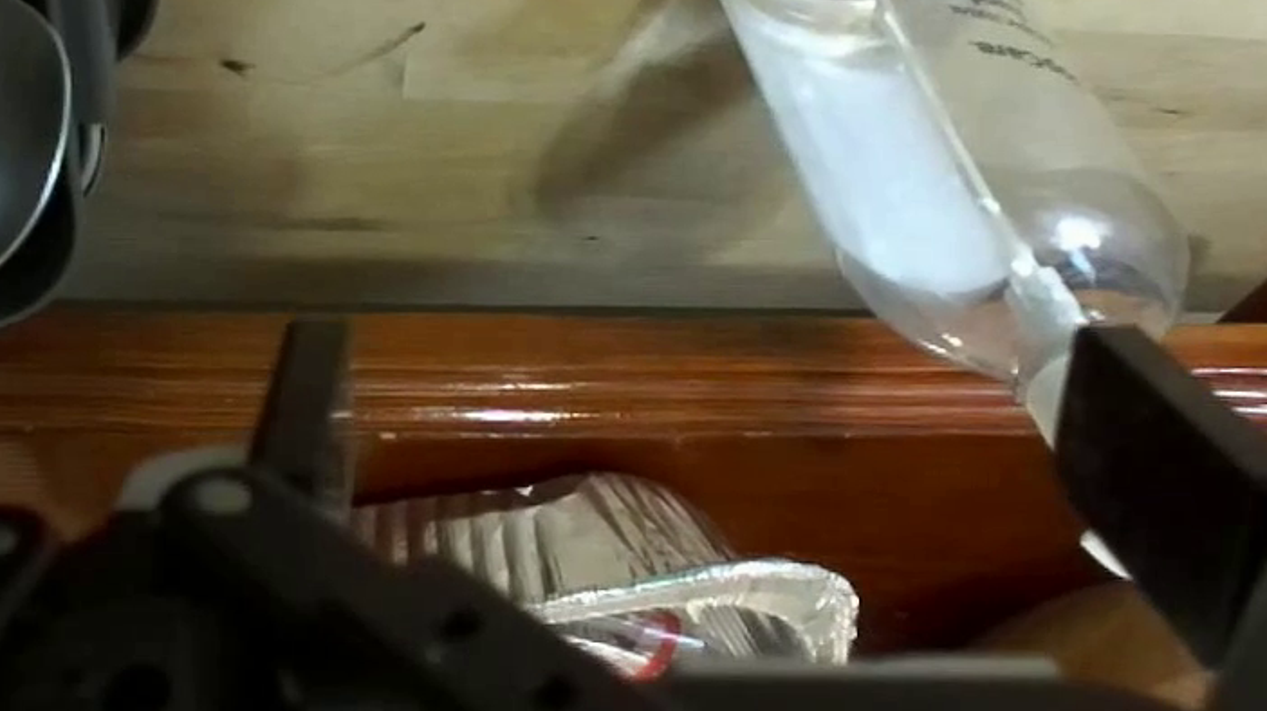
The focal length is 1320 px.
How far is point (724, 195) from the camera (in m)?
0.557
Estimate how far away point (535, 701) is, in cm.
8.4
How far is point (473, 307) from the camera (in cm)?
58.8
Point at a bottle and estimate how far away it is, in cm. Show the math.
Location: (997, 224)
Edges: (815, 210), (1051, 38)
Size in the image = sqrt((1051 - 815)**2 + (210 - 38)**2) = 292 px
Physical size ~ 8.1 cm
Distance from the camera = focal length * physical size / size in the image = 1320 * 8.1 / 292 = 36.6 cm
